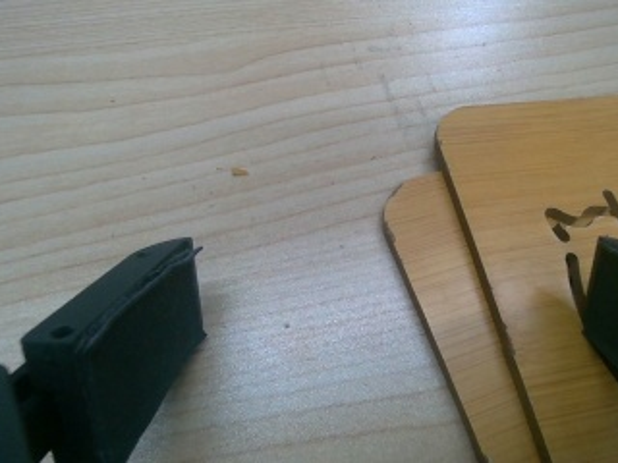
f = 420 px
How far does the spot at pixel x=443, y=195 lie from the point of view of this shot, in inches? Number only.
4.4

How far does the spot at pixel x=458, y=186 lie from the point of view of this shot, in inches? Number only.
4.3

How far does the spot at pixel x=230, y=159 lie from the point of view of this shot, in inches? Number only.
4.9

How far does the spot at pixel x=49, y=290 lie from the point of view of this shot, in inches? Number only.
4.2

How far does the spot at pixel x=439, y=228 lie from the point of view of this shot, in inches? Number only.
4.2

